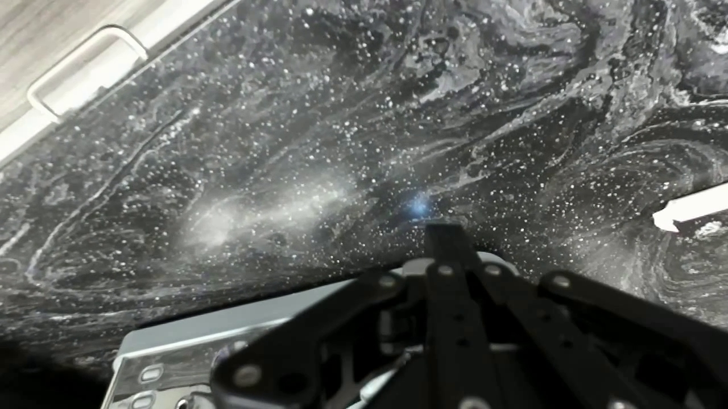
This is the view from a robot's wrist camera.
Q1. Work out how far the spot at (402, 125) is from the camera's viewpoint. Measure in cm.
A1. roughly 20.4 centimetres

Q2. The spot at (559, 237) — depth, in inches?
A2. roughly 10.3 inches

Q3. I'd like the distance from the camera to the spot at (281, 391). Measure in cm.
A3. roughly 8.6 centimetres

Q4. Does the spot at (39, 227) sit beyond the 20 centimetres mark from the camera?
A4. yep

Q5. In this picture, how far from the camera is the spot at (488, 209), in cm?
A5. roughly 24.4 centimetres

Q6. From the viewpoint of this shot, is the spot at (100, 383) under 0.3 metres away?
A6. nope

